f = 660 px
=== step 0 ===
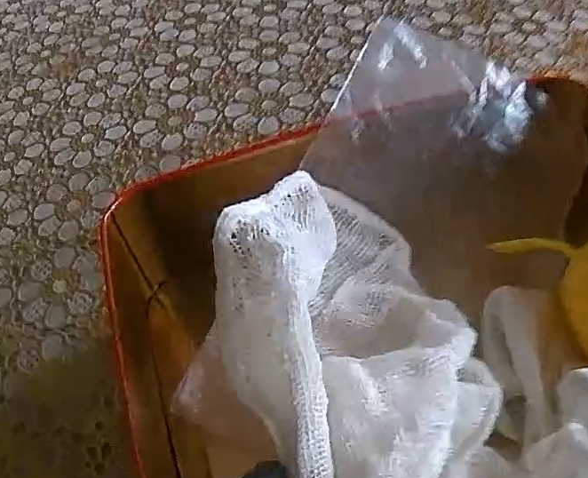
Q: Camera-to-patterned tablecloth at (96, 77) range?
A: 37.2 cm from the camera.
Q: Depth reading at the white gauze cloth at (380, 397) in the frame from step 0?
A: Looks like 15.5 cm.
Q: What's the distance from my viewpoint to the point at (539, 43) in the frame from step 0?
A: The camera is 34.2 cm from the point at (539, 43) in the frame from step 0.
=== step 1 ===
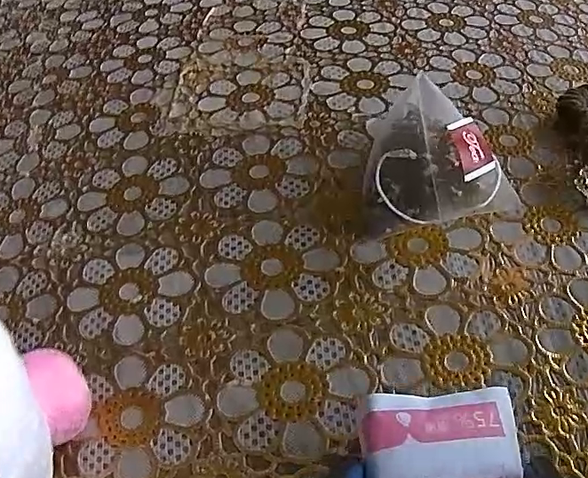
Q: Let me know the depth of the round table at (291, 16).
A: Roughly 32.5 cm from the viewpoint.
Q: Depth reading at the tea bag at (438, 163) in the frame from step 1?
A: It's 21.4 cm away.
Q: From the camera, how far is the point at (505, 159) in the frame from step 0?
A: Close to 23.2 cm.
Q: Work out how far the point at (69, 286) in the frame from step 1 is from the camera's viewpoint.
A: Its depth is about 22.2 cm.
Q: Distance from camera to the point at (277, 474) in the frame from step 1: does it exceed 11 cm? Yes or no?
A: yes
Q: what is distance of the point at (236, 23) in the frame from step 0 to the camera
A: About 38.3 cm.
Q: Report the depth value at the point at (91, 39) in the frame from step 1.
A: 32.8 cm or so.
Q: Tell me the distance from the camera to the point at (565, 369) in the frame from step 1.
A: The point at (565, 369) in the frame from step 1 sits about 18.6 cm away.
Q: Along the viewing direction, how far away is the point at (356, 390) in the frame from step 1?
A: Looks like 18.8 cm.
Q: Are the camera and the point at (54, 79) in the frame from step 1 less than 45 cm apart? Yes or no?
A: yes
